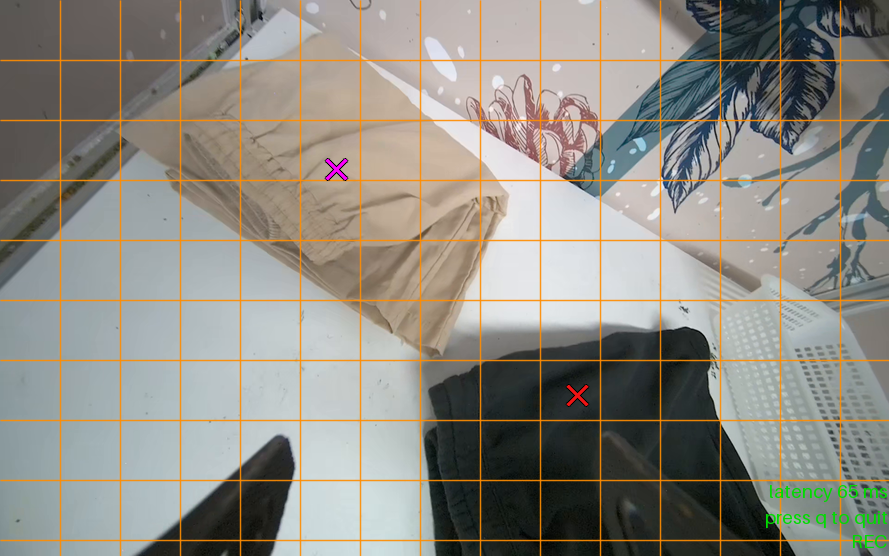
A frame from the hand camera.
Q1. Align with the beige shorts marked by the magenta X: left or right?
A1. left

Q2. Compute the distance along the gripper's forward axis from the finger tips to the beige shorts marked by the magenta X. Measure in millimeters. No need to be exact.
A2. ~266 millimeters

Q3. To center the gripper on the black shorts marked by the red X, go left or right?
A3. right

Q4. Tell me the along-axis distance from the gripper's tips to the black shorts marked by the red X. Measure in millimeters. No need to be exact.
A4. ~170 millimeters

